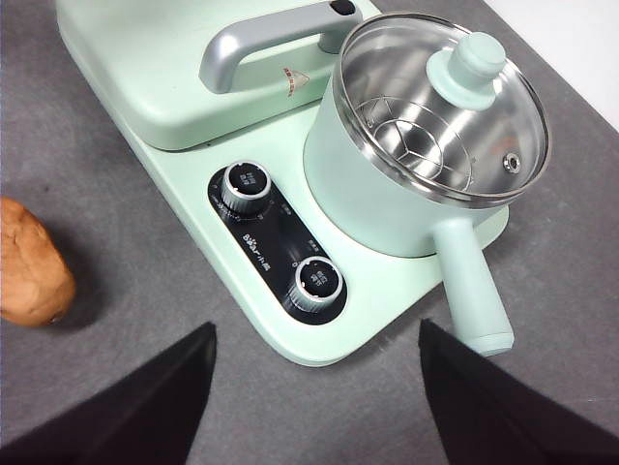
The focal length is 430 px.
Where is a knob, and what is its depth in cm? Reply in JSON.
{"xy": [246, 186], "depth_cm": 30.1}
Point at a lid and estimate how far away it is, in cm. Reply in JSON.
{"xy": [452, 126], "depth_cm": 33.3}
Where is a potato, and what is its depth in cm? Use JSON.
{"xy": [37, 278], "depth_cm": 26.4}
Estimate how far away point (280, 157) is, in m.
0.346
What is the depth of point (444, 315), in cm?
38.9
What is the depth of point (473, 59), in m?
0.257
